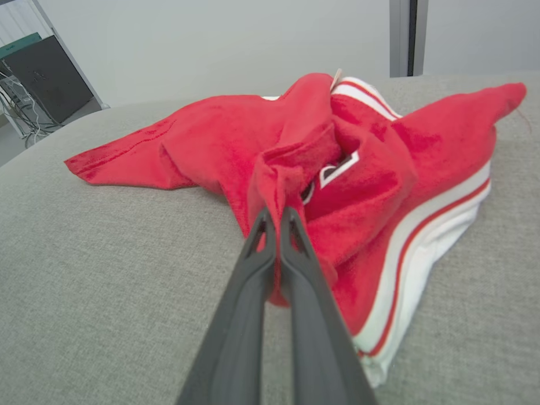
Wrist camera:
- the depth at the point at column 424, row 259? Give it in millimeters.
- approximately 132 mm
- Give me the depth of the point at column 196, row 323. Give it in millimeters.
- approximately 150 mm
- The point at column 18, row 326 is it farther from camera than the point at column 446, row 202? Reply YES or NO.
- YES
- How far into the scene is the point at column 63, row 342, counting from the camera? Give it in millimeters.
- approximately 168 mm
